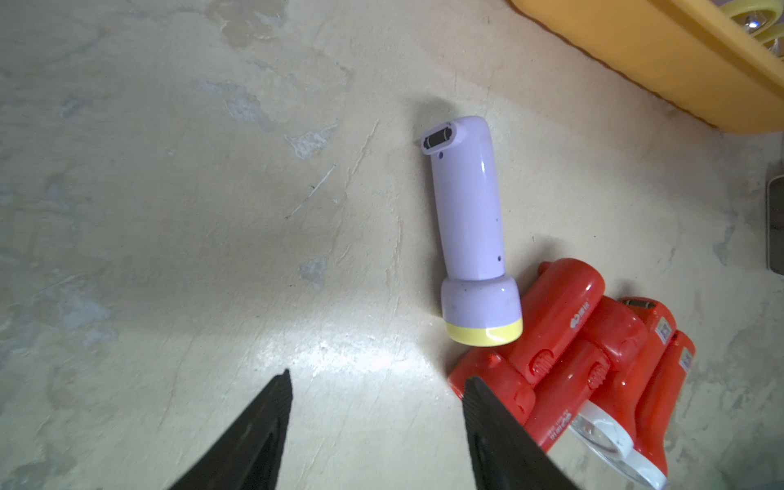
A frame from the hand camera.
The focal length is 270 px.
The gripper's remaining advance to be level with the yellow tray at (673, 43) is 142 mm.
In the photo, the yellow tray at (673, 43) is found to the right of the gripper.
The distance from the fingertips to the lilac flashlight at (480, 297) is 80 mm.
In the wrist camera image, the vertical offset of the yellow tray at (673, 43) from the gripper's pointing line is 112 mm up.
